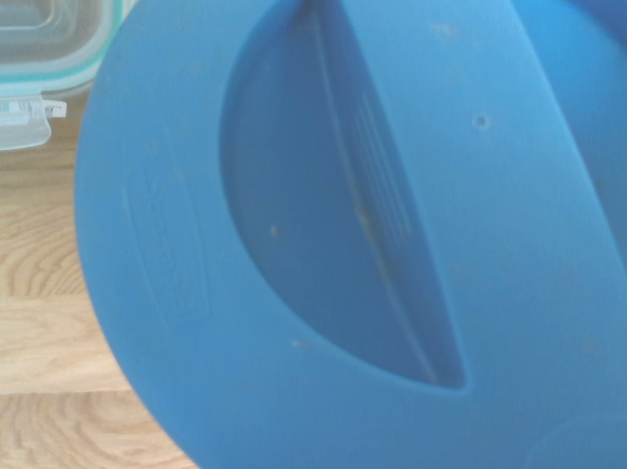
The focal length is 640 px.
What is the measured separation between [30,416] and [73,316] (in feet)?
0.17

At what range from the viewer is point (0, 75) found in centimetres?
30.2

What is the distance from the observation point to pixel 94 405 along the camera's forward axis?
1.073 ft

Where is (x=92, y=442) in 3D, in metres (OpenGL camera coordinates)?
(-0.110, -0.104, -0.322)

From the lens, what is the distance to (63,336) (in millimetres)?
336

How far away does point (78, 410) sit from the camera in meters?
0.33

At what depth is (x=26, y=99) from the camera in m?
0.31

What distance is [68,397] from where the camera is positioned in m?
0.33

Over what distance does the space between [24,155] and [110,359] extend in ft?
0.41

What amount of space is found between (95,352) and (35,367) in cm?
3.0

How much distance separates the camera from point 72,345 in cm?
33.5

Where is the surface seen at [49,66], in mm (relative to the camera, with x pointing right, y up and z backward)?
(-125, 80, -304)

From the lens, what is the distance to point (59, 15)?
12.18 inches

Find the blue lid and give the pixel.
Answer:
(372,248)

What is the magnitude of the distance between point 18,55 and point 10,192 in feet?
0.28
